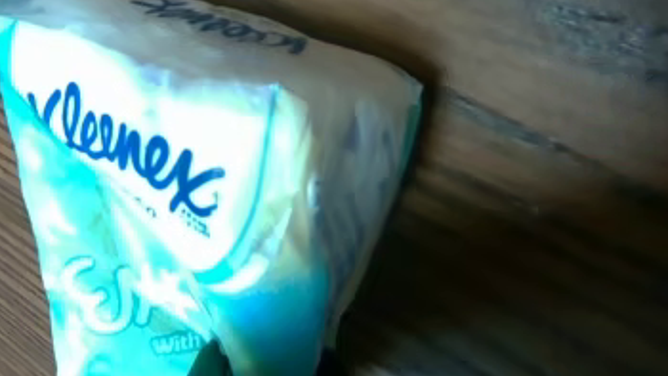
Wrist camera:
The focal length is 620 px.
distance camera point (592, 90)
Answer:
7.2 centimeters
How long would a straight line from point (417, 10) to point (424, 65) be?
Answer:
0.7 centimeters
What distance is point (453, 163) from the camera at?
Answer:
8.3 centimeters
